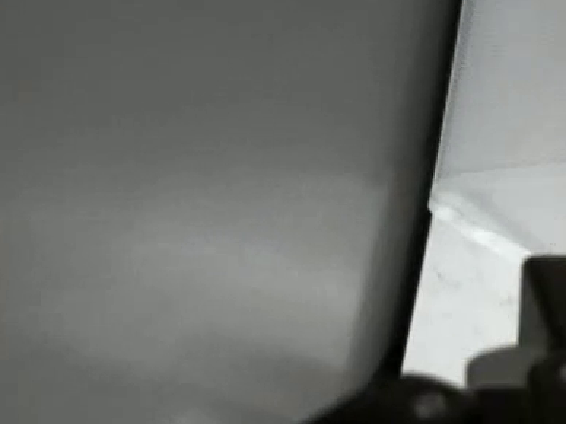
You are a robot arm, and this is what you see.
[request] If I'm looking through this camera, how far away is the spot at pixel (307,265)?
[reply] In this image, the depth of the spot at pixel (307,265) is roughly 20.6 inches.
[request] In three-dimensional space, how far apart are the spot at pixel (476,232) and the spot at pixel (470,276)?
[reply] distance from the spot at pixel (476,232) to the spot at pixel (470,276) is roughly 1.1 inches
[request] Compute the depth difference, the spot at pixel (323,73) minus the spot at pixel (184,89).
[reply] The difference in camera distance, the spot at pixel (323,73) minus the spot at pixel (184,89), is 4.1 inches.
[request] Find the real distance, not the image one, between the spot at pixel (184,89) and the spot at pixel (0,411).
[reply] The spot at pixel (0,411) lies at a distance from the spot at pixel (184,89) of about 4.7 inches.
